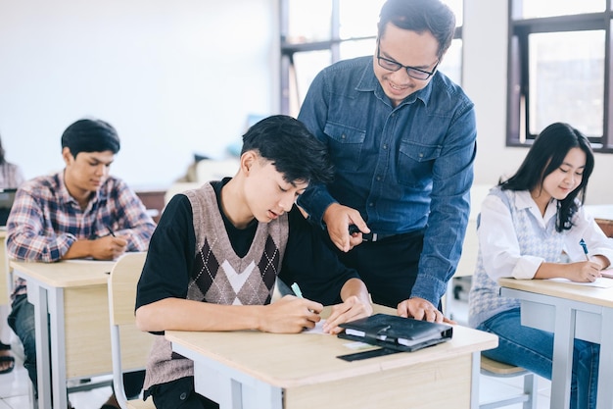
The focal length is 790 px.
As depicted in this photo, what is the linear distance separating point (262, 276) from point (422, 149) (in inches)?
20.6

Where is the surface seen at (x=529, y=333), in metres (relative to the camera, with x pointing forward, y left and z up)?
(2.44, -0.69, -0.40)

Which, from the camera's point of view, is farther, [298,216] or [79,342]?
[79,342]

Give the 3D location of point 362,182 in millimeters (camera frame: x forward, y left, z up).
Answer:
(2092, -149, 57)

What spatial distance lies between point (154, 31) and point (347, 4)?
1.64 metres

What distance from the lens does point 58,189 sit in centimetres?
299

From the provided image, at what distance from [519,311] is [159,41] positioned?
488cm

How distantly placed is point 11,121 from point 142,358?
391 centimetres

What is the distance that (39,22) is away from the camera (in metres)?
6.05

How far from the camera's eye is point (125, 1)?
21.3ft

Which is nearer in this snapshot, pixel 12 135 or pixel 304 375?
pixel 304 375

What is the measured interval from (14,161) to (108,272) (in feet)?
12.3

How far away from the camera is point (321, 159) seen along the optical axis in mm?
1756

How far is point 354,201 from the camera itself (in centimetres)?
212

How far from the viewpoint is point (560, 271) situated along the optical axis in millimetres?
2379

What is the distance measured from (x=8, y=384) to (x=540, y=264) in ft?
7.84

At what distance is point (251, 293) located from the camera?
6.08 feet

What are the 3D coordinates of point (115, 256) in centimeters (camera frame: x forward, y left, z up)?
(287, 70, -19)

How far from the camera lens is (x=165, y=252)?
5.59ft

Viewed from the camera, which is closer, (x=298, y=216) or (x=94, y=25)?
(x=298, y=216)

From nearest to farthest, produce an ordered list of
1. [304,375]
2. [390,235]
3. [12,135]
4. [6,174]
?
[304,375] → [390,235] → [6,174] → [12,135]

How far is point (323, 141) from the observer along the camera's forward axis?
2090 mm

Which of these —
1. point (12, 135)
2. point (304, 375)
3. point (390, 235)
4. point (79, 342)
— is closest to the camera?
point (304, 375)
